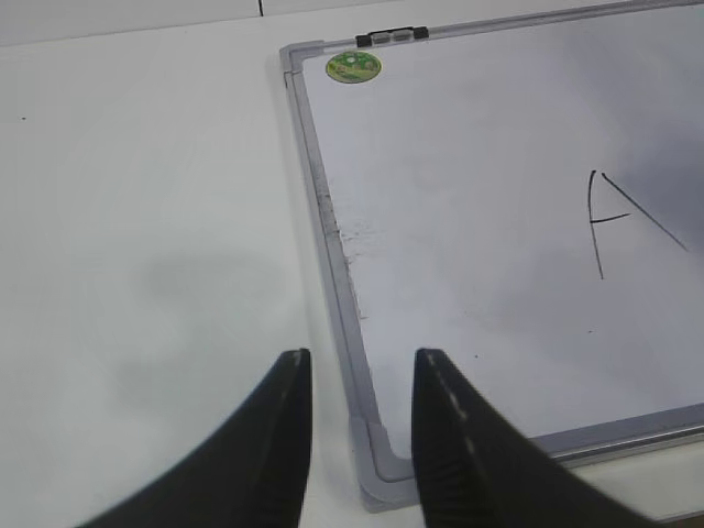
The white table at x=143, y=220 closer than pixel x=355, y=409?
No.
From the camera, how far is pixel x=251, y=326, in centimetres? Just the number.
35.6
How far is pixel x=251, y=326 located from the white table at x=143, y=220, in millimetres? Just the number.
136
